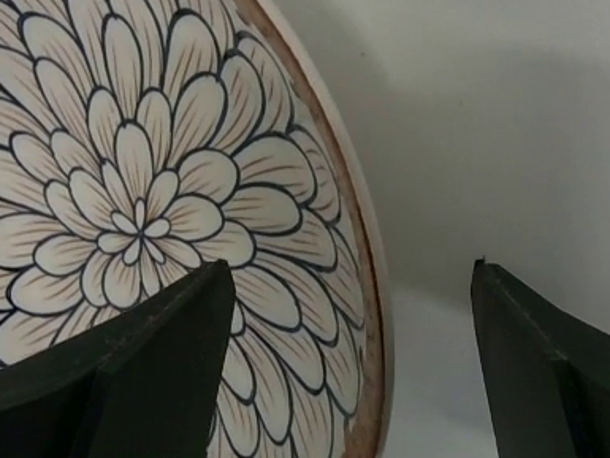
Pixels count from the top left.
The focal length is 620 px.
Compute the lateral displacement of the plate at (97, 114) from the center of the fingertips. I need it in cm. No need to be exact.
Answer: Just about 8 cm left.
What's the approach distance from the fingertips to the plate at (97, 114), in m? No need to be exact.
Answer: Something like 0.06 m.
